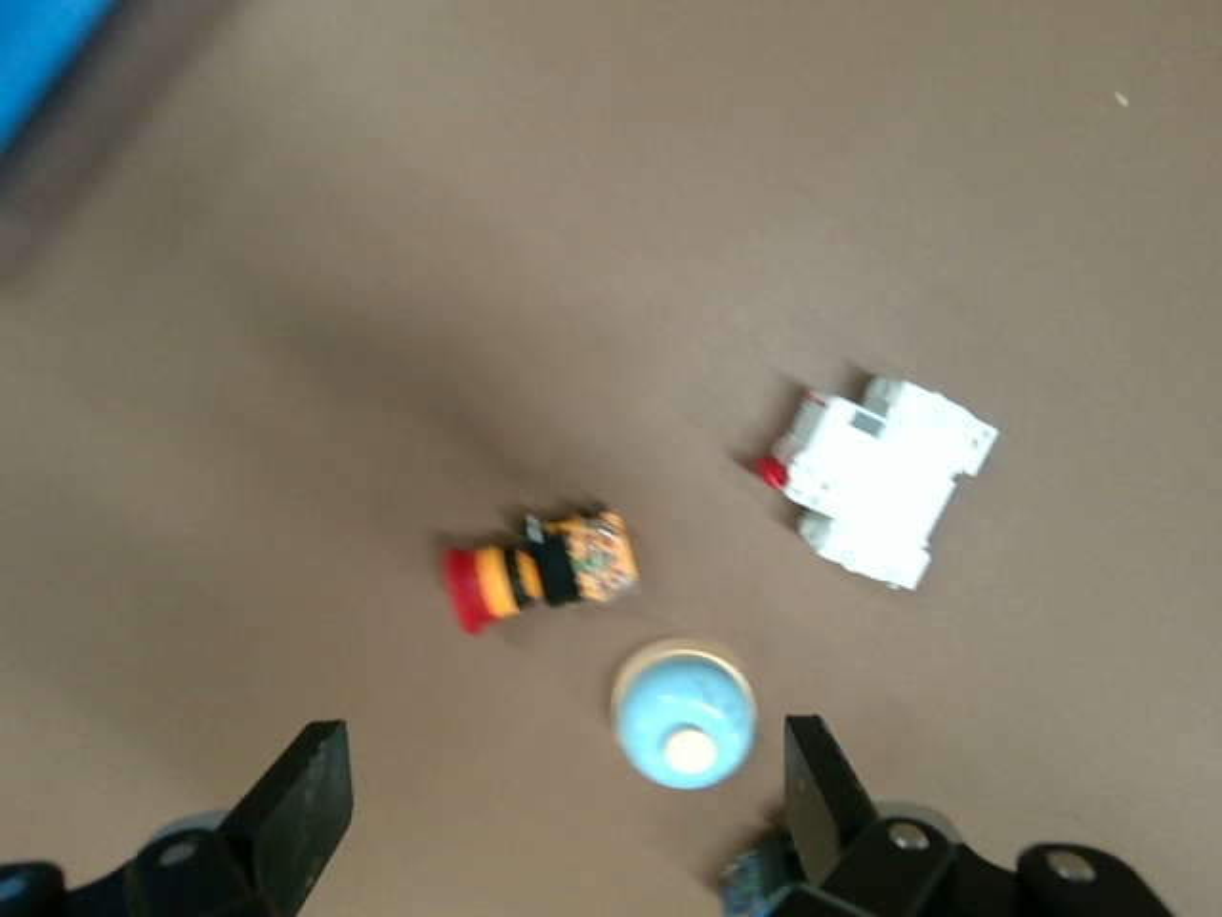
> The white circuit breaker located at (x=875, y=467) width (centimetres)? Leave out the unit.
6.9
